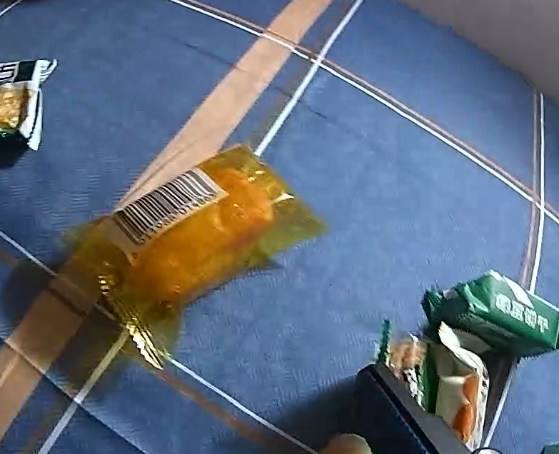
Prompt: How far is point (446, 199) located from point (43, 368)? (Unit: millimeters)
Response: 252 millimeters

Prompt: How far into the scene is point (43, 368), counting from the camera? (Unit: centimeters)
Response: 17.0 centimeters

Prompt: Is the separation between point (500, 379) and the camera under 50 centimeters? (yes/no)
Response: Yes

